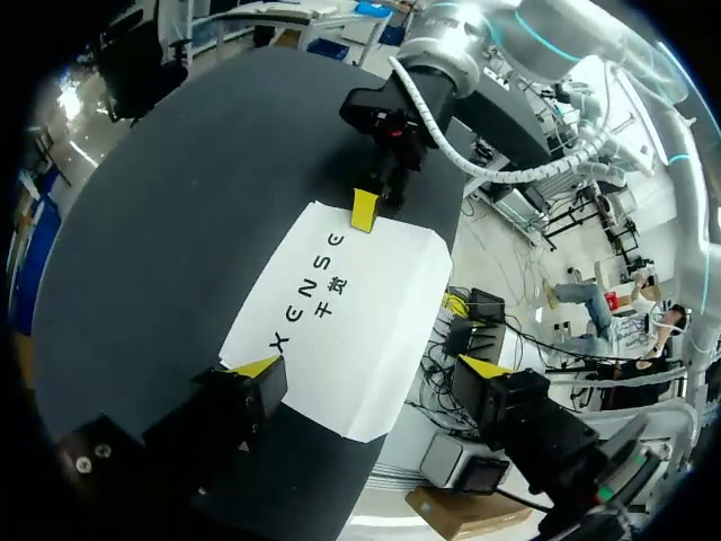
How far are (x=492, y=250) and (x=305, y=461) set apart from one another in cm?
158.5

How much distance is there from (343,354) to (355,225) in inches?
4.71

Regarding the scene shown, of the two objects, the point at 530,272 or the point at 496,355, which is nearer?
the point at 496,355

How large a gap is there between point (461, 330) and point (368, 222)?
3.360 feet

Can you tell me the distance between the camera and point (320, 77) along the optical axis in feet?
1.29

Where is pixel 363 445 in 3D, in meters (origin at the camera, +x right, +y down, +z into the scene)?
(-0.009, 0.203, 0.237)

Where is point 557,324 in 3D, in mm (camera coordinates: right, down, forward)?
(1608, 391, 1563)

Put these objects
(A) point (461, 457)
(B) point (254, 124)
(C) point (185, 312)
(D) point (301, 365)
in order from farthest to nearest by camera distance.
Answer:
(A) point (461, 457) > (B) point (254, 124) > (C) point (185, 312) > (D) point (301, 365)

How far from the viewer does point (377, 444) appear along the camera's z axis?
243 millimetres

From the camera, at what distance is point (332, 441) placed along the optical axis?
0.23 meters

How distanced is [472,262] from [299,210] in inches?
50.57

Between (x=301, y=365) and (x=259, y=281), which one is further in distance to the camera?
(x=259, y=281)

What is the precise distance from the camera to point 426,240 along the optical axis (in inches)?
8.30

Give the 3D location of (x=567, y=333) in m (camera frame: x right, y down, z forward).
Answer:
(1.704, 0.471, 1.500)

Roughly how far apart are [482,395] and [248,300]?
0.680 feet

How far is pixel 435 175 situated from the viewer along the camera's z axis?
0.40 metres

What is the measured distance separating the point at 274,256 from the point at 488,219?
165.3cm

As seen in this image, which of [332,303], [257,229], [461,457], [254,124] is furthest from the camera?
[461,457]

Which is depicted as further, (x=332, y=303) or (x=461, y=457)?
(x=461, y=457)

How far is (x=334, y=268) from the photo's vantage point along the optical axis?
0.21 m

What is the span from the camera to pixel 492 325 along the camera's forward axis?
100.1 cm

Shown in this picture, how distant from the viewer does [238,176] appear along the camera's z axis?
27.7 centimetres

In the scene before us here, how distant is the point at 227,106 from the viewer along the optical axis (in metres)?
0.30
